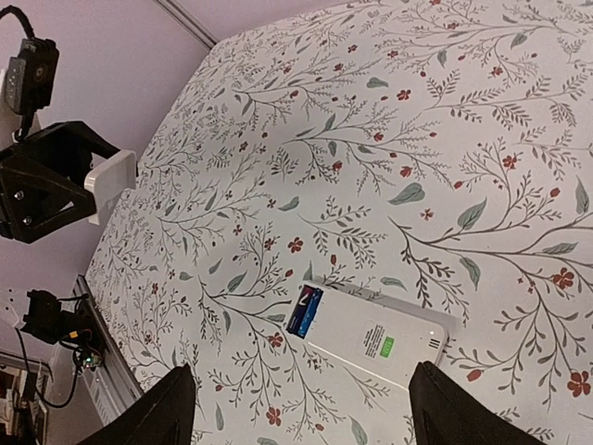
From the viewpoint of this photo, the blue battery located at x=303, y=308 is 26.6 cm away.
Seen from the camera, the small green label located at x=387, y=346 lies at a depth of 20.9 cm.
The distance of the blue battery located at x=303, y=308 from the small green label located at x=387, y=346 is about 8.4 cm.
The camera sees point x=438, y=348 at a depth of 18.9 cm.
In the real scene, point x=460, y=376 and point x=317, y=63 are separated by 43.2 cm, point to point.
